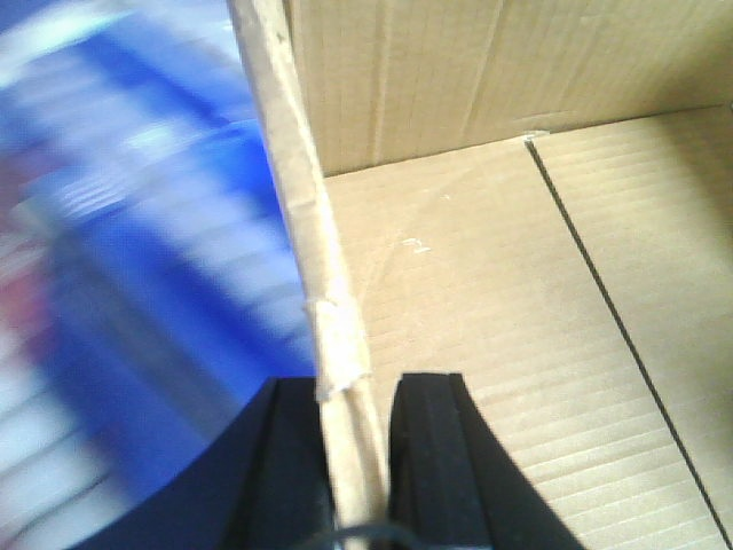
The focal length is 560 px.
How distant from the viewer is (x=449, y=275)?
0.300m

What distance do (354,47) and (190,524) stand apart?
21.5 cm

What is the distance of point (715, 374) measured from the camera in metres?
0.282

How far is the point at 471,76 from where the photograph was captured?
0.276 meters

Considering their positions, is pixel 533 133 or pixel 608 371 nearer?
pixel 608 371

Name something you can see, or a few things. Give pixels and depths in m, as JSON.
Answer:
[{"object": "carton", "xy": [491, 299], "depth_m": 0.295}]

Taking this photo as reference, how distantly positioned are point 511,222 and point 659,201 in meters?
0.089

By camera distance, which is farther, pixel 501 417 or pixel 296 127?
pixel 501 417

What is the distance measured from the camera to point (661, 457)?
26.4 cm

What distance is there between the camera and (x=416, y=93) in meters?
0.278

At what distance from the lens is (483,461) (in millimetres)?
80

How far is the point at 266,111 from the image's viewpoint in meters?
0.113

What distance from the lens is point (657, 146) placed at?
344 millimetres

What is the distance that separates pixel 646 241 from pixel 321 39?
208mm

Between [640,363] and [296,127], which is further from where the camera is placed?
[640,363]

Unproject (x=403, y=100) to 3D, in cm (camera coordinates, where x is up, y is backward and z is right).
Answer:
(7.4, -28.1, 2.5)

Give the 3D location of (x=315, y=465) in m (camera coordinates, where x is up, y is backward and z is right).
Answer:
(-0.031, -0.081, -0.005)

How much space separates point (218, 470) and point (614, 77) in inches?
12.25
